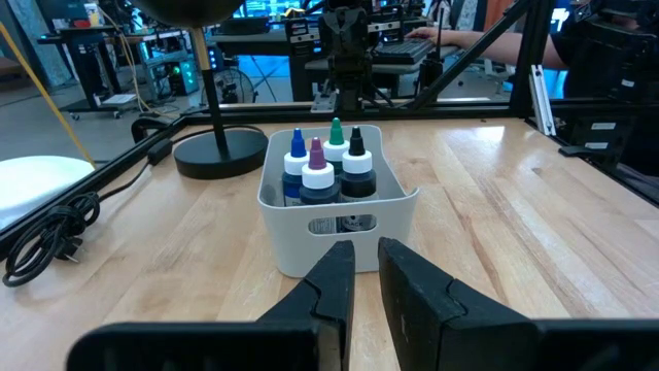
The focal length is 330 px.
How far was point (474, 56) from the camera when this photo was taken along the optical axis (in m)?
0.66

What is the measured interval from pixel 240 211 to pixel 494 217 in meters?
0.30

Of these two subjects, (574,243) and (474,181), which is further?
(474,181)

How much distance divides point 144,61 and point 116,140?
1070 millimetres

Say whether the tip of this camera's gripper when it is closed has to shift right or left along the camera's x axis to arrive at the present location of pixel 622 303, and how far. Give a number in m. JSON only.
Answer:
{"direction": "right", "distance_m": 0.227}

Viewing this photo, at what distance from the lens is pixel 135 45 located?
3.46 meters

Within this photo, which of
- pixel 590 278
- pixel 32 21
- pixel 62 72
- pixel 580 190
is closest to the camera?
pixel 590 278

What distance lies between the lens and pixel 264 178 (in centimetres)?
31.6

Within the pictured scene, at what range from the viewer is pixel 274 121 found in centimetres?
72.5

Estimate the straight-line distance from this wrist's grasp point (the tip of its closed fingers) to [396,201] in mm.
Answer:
168

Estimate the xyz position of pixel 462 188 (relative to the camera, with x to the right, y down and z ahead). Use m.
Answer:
(0.175, -0.001, 0.446)

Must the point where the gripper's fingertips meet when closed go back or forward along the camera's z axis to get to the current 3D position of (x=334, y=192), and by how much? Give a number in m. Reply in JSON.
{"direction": "forward", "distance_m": 0.178}

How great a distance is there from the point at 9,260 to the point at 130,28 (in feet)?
12.95

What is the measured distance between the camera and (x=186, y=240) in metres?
0.37

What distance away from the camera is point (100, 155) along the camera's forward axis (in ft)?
8.76

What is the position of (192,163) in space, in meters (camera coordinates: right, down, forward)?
(-0.208, -0.038, 0.494)

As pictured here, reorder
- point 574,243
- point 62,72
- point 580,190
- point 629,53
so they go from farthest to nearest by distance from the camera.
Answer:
1. point 62,72
2. point 629,53
3. point 580,190
4. point 574,243

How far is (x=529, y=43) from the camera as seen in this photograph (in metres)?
0.64

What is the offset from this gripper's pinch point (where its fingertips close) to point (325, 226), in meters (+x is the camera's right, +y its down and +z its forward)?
(-0.015, 0.013, 0.177)

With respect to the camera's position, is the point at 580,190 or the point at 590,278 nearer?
the point at 590,278

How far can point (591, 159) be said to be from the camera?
511mm

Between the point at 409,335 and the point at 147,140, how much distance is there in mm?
643

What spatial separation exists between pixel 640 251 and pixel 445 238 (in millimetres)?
183

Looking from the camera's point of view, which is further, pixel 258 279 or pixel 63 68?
pixel 63 68

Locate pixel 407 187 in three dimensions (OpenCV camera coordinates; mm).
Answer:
(102, -2, 455)

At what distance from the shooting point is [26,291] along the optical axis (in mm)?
308

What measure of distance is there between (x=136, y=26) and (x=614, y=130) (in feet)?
13.45
